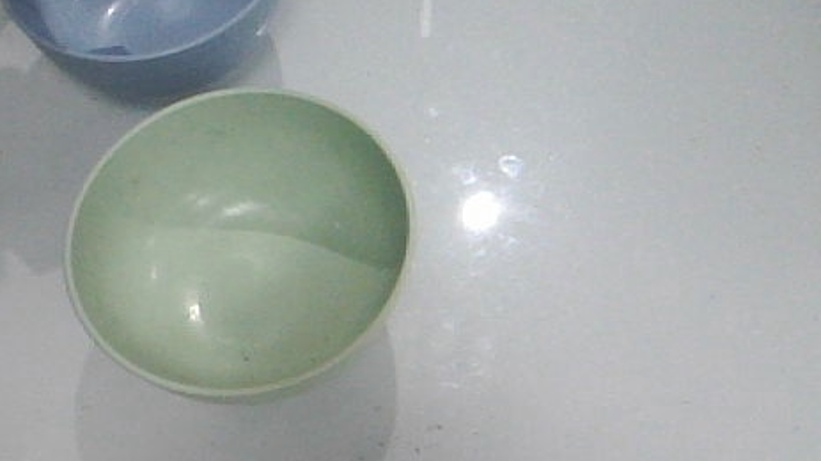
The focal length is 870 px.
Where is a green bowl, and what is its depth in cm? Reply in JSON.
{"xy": [236, 247], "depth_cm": 37.9}
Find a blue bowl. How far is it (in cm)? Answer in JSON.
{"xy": [155, 18], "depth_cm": 46.1}
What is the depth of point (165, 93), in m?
0.407
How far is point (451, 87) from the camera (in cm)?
42.6
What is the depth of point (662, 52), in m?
0.424
